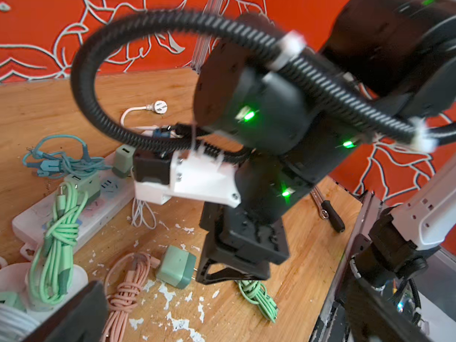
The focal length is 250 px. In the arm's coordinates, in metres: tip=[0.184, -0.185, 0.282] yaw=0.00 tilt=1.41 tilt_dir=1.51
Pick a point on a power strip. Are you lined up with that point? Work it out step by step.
Power strip: at (31, 221)
Going straight down, the gripper lands: below the picture
Error right in the picture ≈ -0.178 m
Error up in the picture ≈ 0.166 m
Picture right, in the arm's axes = (cos(yaw), sin(yaw)) = (cos(0.00), sin(0.00)) = (1.000, 0.000)
Picture up, in the arm's axes = (-sin(yaw), cos(yaw)) = (0.000, 1.000)
Move = error right × picture right + error up × picture up = -0.178 × (1.000, 0.000) + 0.166 × (0.000, 1.000) = (-0.178, 0.166) m
Goal = tip + move = (0.184, -0.185) + (-0.178, 0.166) = (0.006, -0.019) m
Distance to move = √((-0.178)² + 0.166²) = 0.243 m
Lined up (within 0.02 m)? 0.243 ≥ 0.02, so no
